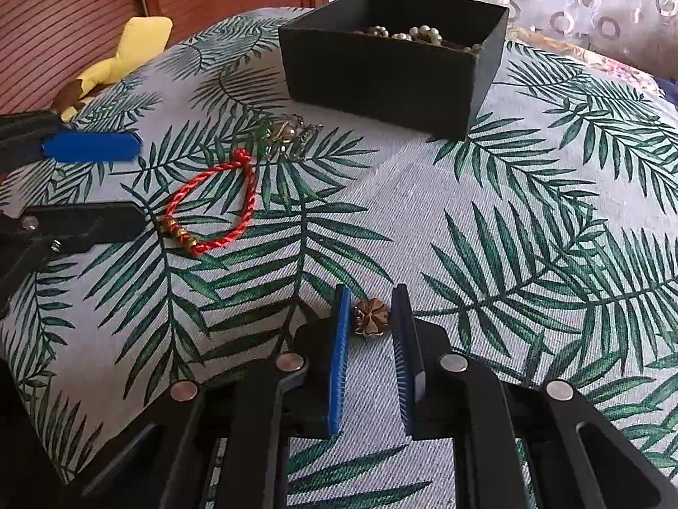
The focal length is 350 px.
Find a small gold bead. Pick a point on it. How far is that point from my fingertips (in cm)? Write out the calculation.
Where the fingertips would meet: at (373, 306), depth ≈ 12.9 cm
Small gold bead: at (370, 316), depth ≈ 12.1 cm
Forward = object depth - fingertip depth = 12.1 - 12.9 = -0.8 cm
Right of the fingertips ≈ -0.1 cm
Down from the fingertips ≈ 0.1 cm
Total distance = sqrt(forward^2 + right^2 + down^2) = sqrt((-0.8)^2 + (-0.1)^2 + 0.1^2) = 0.8 cm
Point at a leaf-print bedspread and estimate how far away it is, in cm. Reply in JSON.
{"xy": [568, 225], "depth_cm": 15.1}
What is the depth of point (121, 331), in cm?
12.0
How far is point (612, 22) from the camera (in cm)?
135.8
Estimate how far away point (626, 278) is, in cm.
12.8
